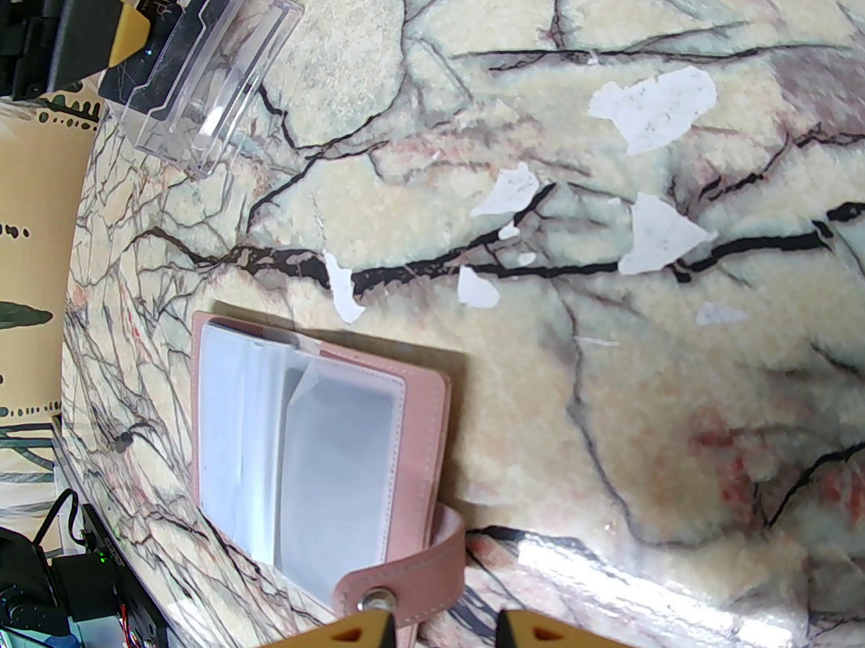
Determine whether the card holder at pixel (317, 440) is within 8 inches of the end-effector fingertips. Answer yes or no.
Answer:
Yes.
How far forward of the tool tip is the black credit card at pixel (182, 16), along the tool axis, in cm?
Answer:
21.7
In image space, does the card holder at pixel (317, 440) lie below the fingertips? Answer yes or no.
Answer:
No.
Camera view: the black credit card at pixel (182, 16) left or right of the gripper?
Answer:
left
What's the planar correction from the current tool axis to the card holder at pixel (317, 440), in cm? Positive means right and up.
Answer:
-4.8, -2.9
